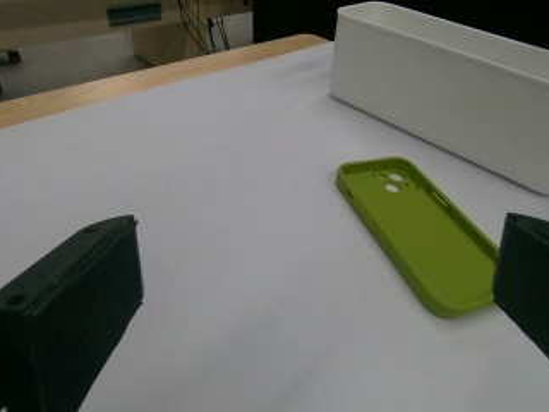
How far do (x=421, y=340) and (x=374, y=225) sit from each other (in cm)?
8.7

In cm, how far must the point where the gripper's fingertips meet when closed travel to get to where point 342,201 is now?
19.6

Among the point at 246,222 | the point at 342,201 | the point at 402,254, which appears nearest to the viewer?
the point at 402,254

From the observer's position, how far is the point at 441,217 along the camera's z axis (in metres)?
0.296

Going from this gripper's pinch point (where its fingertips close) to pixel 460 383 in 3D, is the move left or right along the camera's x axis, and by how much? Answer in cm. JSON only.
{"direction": "right", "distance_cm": 8.9}

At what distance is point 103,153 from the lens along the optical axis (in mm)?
323

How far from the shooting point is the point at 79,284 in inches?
2.65

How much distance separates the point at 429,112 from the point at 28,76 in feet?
6.424

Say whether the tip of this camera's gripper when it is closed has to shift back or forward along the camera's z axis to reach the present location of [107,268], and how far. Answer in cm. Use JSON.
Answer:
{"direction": "back", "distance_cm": 3.8}

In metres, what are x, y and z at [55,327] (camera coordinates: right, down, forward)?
(-0.036, 0.020, 0.062)

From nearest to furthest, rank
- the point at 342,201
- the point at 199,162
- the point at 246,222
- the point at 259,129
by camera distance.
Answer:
the point at 246,222 < the point at 342,201 < the point at 199,162 < the point at 259,129

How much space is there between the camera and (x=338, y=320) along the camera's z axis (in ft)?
0.724

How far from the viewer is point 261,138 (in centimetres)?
36.5

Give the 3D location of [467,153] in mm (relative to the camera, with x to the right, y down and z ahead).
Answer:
(189, -51, 360)

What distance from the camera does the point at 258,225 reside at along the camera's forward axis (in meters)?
0.275

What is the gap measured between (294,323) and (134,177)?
177 millimetres

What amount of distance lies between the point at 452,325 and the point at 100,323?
0.214m

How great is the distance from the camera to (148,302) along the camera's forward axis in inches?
8.59

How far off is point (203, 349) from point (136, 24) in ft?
5.022

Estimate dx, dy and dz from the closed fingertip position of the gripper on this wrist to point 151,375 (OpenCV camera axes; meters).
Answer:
(-0.072, 0.078, 0.074)

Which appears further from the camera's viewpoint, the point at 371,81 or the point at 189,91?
the point at 189,91

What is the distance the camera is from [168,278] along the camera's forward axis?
0.232m

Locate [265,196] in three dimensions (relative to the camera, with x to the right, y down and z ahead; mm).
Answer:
(-7, -8, 300)

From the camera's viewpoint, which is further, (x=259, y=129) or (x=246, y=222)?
(x=259, y=129)

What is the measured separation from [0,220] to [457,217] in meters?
0.332

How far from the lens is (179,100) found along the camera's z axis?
0.409m

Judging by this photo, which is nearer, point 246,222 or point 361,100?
point 246,222
